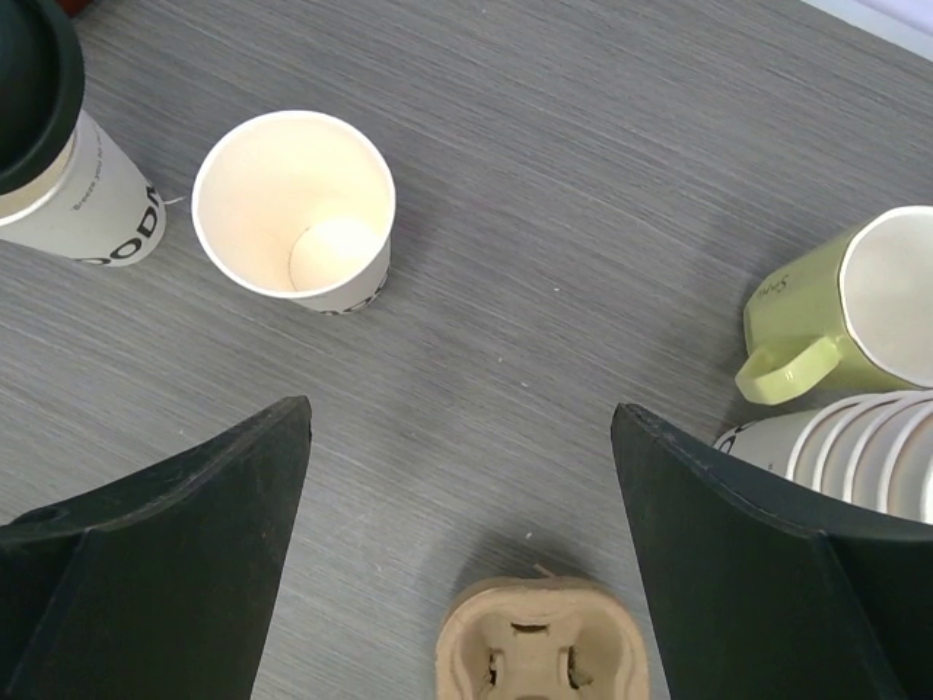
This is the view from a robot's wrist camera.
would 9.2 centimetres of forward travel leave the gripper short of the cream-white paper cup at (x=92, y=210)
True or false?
True

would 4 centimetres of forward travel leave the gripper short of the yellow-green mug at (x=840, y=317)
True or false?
True

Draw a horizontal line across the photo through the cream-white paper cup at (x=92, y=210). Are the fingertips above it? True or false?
False

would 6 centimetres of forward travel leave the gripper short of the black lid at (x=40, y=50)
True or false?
True

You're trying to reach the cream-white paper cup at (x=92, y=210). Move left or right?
left

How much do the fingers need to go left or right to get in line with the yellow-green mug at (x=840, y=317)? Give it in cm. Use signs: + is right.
16.9

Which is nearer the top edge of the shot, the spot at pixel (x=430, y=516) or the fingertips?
The fingertips

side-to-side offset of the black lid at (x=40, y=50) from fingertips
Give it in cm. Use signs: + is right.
-16.1

